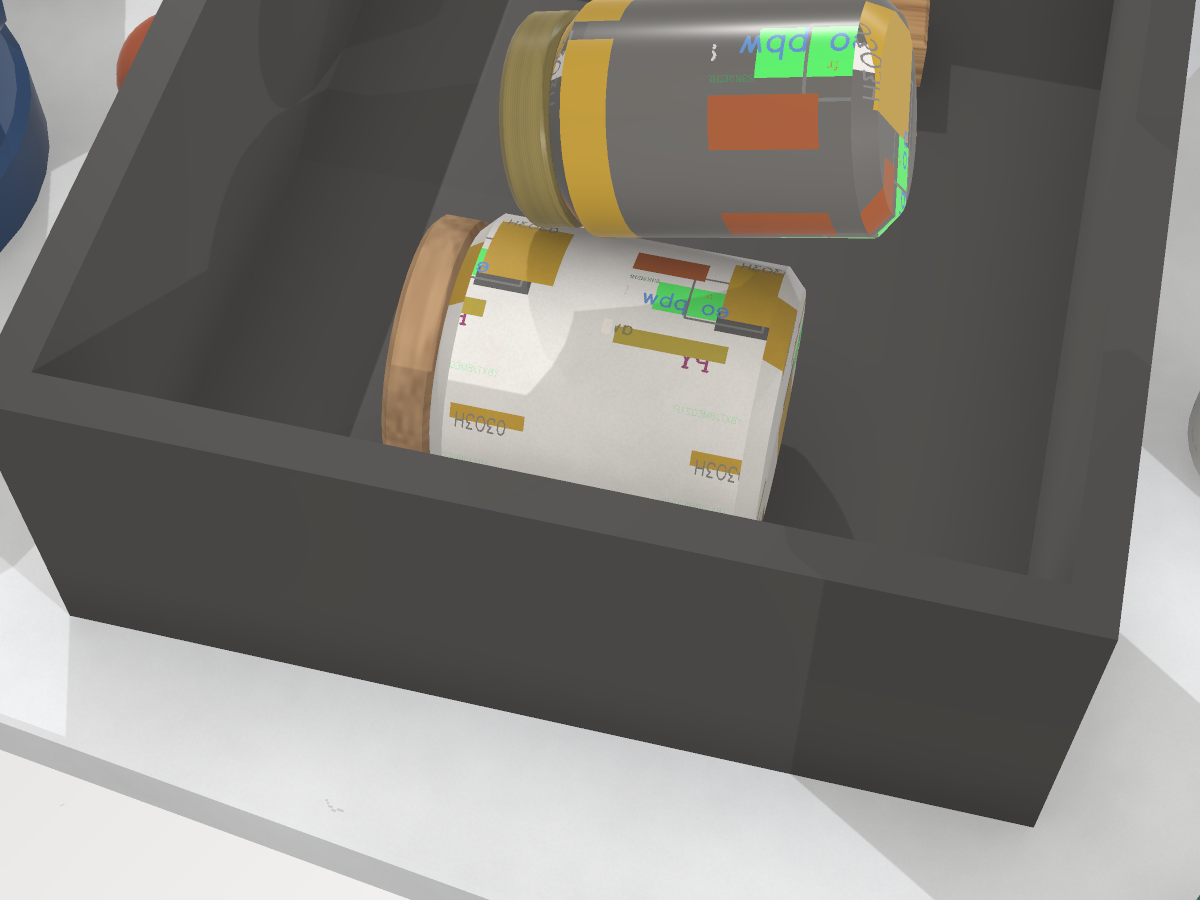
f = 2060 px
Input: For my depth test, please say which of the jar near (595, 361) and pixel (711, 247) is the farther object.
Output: Pixel (711, 247), I'd say.
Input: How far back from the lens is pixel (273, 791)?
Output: About 61 cm.
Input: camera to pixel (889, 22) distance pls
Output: That's 56 cm.
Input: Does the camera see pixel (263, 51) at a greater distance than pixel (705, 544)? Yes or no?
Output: Yes.
